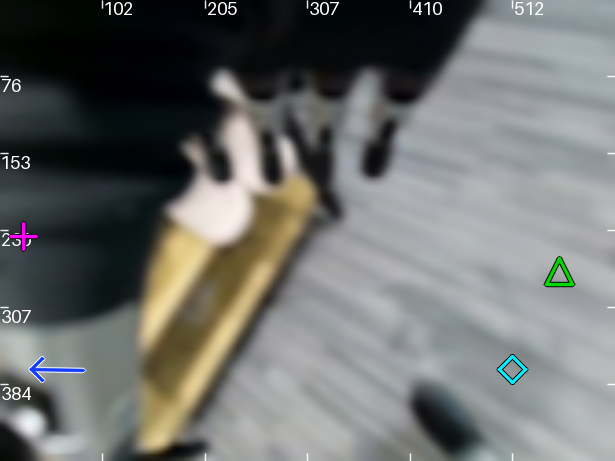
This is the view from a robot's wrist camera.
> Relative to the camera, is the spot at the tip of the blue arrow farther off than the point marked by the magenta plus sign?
Yes.
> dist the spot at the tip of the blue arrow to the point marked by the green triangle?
The 3D distance between the spot at the tip of the blue arrow and the point marked by the green triangle comes to 77.8 centimeters.
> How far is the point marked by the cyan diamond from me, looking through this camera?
The range from the camera to the point marked by the cyan diamond is 63.6 centimeters.
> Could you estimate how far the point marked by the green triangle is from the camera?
The distance from the camera to the point marked by the green triangle comes out to 67.0 centimeters.
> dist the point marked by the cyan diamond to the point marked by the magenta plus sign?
From the point marked by the cyan diamond to the point marked by the magenta plus sign it is 73.5 centimeters.
